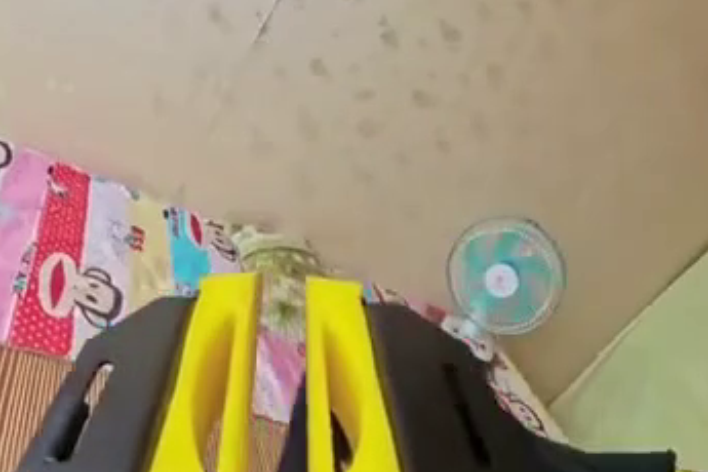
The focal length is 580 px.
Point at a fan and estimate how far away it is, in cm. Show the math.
Pixel: (509, 276)
Edge pixels: (450, 276), (563, 276)
Size in pixels = 563 - 450 = 113 px
Physical size ≈ 44.6 cm
Distance from the camera = focal length · physical size / size in pixels = 580 · 44.6 / 113 = 228.9 cm
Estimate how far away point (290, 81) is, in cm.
193.2
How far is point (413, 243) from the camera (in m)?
2.39
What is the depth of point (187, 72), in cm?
184.6
